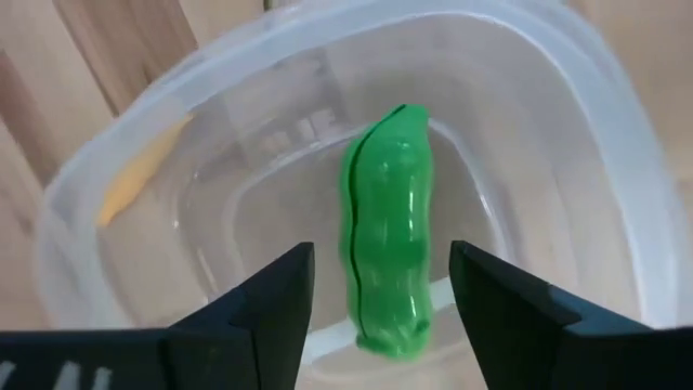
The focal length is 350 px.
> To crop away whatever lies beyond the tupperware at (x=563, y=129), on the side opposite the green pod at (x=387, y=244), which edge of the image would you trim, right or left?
right
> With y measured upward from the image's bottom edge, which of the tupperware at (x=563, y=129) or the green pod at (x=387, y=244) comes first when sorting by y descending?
the tupperware
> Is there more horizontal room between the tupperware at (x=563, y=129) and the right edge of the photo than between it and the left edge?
no
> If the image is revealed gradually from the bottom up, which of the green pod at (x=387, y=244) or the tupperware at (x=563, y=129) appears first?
the green pod
